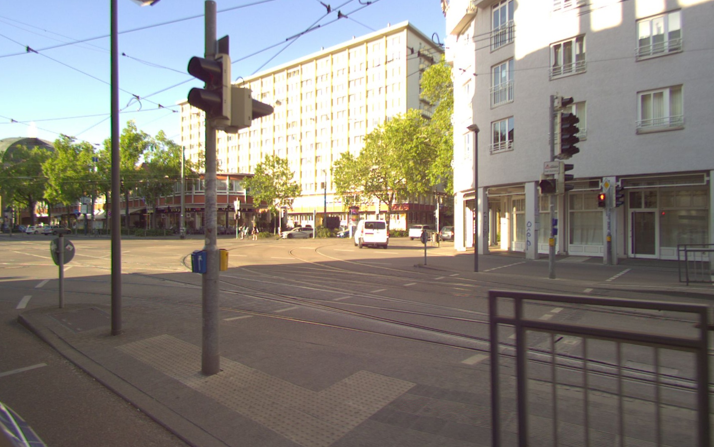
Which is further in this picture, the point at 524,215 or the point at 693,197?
the point at 524,215

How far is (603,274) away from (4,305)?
799 inches

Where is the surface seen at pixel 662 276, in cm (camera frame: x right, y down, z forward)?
(1227, 206, 1714)

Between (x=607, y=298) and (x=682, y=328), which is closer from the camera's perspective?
(x=682, y=328)

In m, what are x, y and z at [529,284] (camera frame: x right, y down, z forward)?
(5.70, 1.96, 13.96)

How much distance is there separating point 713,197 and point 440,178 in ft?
74.6

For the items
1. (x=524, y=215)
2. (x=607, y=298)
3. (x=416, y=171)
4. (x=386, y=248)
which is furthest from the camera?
(x=416, y=171)

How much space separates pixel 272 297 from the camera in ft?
33.4

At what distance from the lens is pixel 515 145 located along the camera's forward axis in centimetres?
1965

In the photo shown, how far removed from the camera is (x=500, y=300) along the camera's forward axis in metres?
10.1

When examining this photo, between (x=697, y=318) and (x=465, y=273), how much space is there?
34.0 ft

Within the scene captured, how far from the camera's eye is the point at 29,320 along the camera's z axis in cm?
712

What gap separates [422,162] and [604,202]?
2855 centimetres

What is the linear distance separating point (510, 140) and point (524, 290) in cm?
1063

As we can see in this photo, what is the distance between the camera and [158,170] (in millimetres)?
51154

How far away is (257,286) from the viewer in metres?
12.4

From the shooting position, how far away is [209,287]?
12087 mm

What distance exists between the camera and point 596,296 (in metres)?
11.2

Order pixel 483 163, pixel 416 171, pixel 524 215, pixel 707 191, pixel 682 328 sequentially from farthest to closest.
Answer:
pixel 416 171, pixel 524 215, pixel 483 163, pixel 707 191, pixel 682 328

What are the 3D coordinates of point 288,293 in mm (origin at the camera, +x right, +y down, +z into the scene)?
(-1807, 1781, 10896)

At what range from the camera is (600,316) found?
317 inches

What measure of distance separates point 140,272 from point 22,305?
7980mm

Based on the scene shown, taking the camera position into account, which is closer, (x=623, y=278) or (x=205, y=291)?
(x=205, y=291)
